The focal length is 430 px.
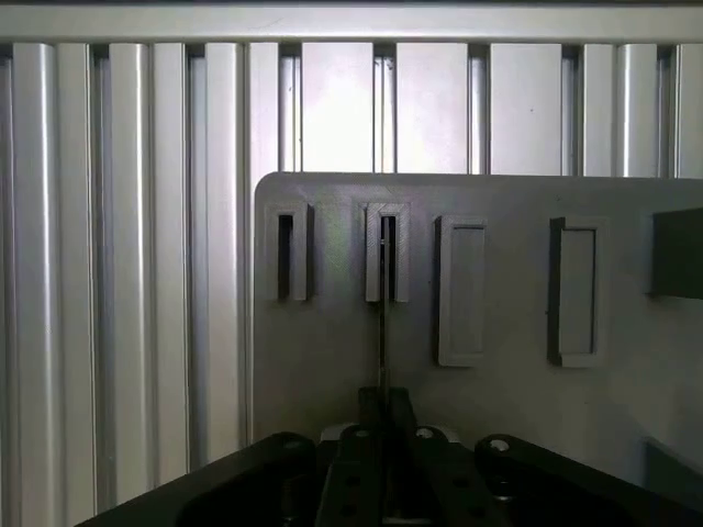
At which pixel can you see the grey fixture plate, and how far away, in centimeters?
(331, 363), 17.4 centimeters

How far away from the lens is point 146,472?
182 mm

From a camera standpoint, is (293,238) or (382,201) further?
(382,201)

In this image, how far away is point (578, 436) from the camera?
175mm

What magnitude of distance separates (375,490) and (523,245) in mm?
123

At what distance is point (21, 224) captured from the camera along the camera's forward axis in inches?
7.11

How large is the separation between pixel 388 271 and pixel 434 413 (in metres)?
0.064

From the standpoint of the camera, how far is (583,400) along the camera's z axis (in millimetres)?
174

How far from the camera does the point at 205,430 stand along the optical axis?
0.603 feet

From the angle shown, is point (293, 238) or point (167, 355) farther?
point (167, 355)

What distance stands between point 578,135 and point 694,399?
0.119 meters

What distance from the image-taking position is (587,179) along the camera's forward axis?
0.173 metres

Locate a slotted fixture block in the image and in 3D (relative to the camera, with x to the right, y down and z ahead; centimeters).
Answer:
(372, 256), at (0.8, -0.4, 15.5)

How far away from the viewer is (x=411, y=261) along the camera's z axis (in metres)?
0.173

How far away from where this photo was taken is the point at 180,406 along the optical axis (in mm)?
182

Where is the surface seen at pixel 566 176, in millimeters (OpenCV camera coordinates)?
(87, -37, 174)

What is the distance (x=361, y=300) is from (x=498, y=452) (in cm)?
8.7

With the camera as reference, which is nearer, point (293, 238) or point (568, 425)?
point (293, 238)

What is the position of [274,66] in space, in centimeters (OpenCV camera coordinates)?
(-3.2, -8.5, 18.0)
